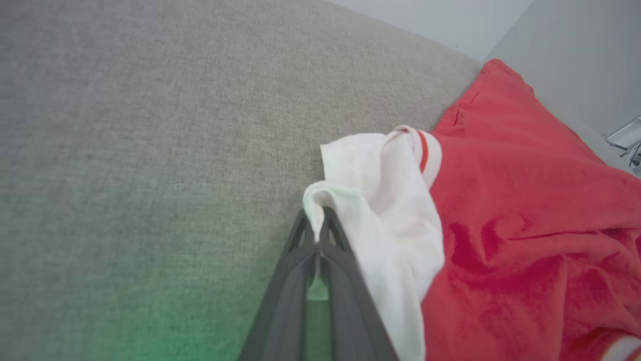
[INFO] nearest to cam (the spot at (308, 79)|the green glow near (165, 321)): The green glow near (165, 321)
